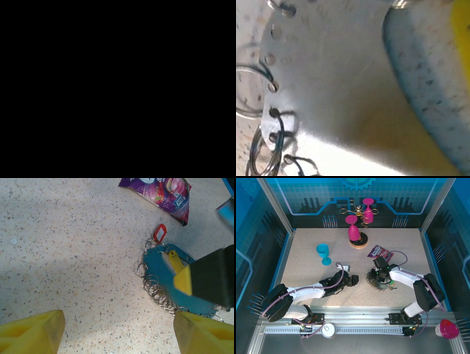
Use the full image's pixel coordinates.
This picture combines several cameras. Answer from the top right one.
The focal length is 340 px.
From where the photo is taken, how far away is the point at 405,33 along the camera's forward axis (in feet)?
0.346

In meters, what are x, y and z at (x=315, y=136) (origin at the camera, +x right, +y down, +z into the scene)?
(-0.014, 0.017, 0.122)

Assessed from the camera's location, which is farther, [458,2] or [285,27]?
[285,27]

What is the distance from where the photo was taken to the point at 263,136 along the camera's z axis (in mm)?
126

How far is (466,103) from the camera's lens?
0.105 meters

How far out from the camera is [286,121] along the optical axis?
0.124 m

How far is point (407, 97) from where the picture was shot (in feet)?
0.358

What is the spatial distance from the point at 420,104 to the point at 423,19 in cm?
2.6

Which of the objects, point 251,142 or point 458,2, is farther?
point 251,142

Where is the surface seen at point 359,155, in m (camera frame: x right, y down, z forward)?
(0.002, 0.024, 0.118)

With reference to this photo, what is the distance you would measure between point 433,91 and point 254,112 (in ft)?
0.217

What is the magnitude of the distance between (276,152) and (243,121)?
1.9 centimetres

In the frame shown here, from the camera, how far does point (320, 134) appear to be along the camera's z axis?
12.1 cm

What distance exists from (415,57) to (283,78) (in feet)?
0.151

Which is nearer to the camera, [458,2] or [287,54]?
[458,2]

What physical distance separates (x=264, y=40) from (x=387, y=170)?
0.062 meters

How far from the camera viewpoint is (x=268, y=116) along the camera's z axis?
0.405 feet

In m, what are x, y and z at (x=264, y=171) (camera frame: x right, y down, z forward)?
(-0.035, 0.033, 0.131)

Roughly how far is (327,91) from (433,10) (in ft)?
0.139

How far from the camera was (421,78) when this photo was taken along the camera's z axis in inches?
4.21

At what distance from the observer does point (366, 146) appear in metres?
0.117
